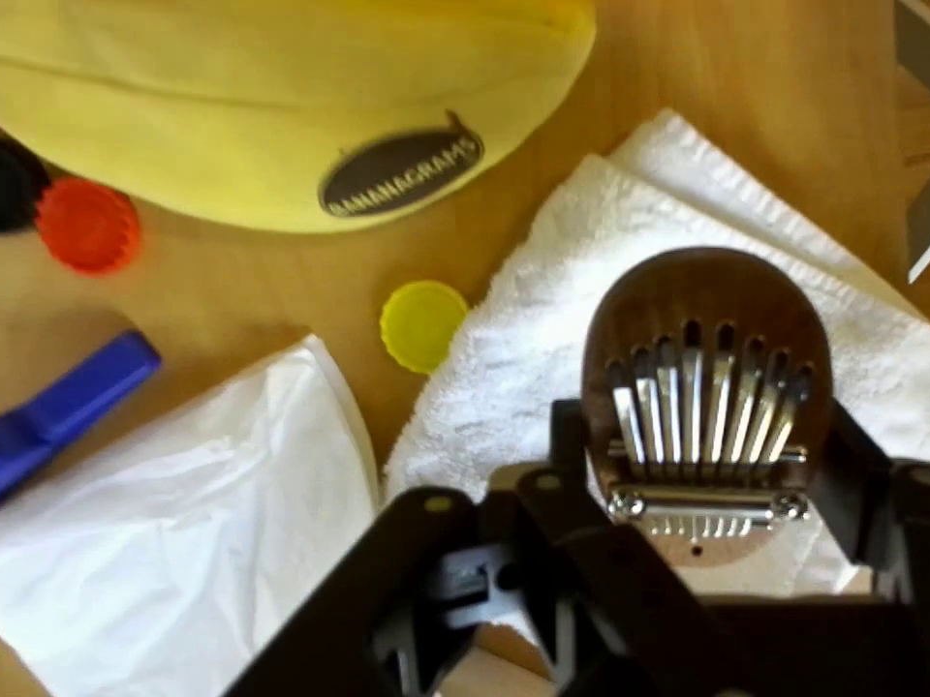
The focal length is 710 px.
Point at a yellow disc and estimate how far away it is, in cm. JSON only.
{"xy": [422, 326], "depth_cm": 24.4}
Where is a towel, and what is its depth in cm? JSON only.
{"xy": [485, 407], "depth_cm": 23.2}
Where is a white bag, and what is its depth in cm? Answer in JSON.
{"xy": [205, 542], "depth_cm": 26.0}
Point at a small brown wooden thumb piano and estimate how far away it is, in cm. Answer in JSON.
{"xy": [710, 291], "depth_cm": 14.4}
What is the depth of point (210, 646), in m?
0.27
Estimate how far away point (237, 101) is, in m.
0.19
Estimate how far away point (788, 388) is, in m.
0.14
